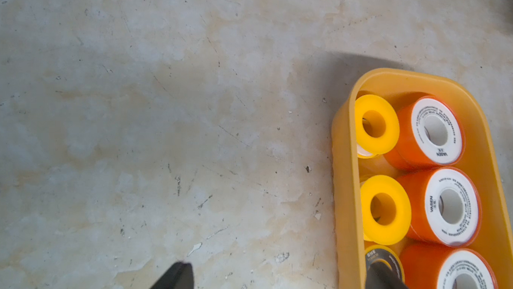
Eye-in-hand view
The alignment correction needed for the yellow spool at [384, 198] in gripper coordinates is 0.096 metres right and 0.078 metres down.
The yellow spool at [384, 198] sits 0.179 metres from the gripper's fingertips.
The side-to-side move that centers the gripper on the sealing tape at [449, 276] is 0.143 metres right.
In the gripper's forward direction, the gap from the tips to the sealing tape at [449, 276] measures 0.080 metres.
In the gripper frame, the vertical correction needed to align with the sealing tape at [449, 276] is 0.117 metres down.
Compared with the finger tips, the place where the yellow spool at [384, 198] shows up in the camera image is higher.
